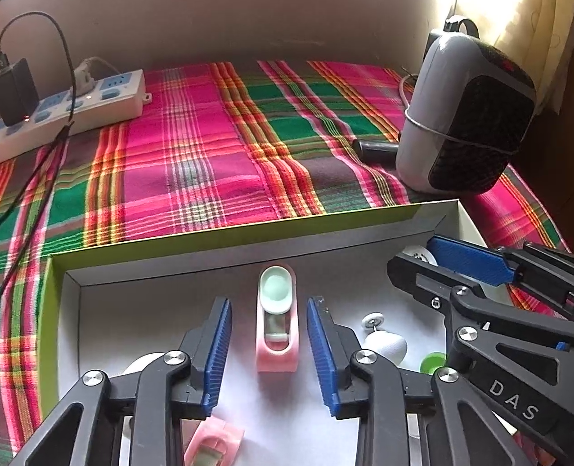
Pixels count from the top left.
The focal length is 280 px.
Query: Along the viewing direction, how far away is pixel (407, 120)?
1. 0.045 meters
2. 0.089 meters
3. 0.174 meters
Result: 3
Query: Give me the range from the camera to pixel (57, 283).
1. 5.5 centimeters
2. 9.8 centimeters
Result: 2
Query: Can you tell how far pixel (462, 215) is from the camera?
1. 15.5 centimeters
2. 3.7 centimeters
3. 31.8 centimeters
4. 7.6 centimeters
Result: 1
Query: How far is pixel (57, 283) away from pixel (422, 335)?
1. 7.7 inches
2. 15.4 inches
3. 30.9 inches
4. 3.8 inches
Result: 1
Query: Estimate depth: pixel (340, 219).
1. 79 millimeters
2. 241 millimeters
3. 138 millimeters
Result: 3
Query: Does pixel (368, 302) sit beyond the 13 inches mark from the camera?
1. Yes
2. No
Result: 2
